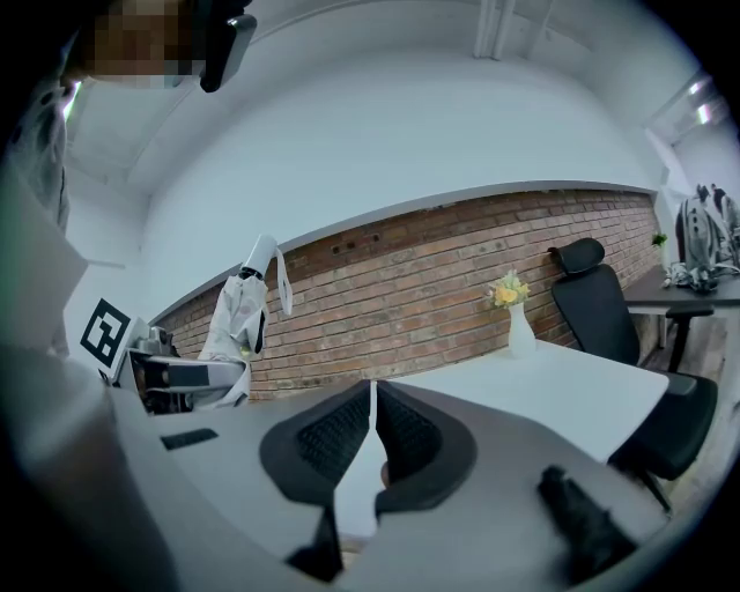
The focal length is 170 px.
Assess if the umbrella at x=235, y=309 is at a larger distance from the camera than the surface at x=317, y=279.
nope
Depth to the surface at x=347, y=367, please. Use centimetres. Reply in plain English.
Along the camera's viewing axis, the surface at x=347, y=367 is 76.5 centimetres out.
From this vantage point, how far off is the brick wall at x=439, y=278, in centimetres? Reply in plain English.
The brick wall at x=439, y=278 lies at roughly 71.6 centimetres from the camera.
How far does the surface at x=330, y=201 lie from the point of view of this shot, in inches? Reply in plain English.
The surface at x=330, y=201 lies at roughly 25.8 inches from the camera.
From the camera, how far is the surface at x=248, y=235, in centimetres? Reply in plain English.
In this image, the depth of the surface at x=248, y=235 is roughly 71.7 centimetres.
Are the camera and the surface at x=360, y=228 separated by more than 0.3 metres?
yep
